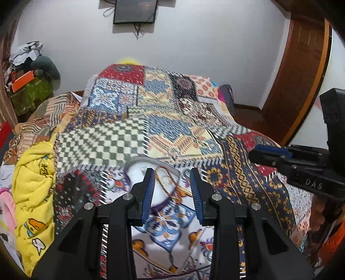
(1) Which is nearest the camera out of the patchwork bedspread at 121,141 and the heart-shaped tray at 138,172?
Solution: The heart-shaped tray is closer.
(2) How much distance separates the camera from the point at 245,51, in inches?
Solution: The point at 245,51 sits about 48.9 inches away.
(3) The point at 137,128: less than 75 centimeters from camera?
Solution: yes
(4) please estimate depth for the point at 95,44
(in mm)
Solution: 925 millimeters.
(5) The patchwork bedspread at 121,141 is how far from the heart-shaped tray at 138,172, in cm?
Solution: Roughly 8.8 centimeters.
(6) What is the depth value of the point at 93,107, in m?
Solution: Maybe 0.422 meters.
